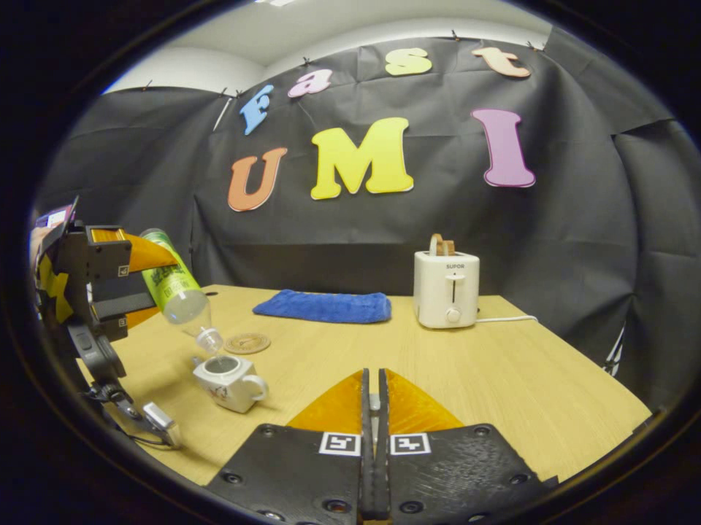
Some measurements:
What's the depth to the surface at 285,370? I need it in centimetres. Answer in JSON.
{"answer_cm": 31.0}

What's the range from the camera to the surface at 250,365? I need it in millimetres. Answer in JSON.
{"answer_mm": 220}

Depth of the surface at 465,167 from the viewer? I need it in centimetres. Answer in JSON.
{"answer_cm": 55.3}

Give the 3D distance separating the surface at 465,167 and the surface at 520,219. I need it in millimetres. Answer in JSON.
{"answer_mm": 232}

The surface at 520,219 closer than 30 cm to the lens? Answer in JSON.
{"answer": false}

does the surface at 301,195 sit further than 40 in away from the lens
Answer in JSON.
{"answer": false}

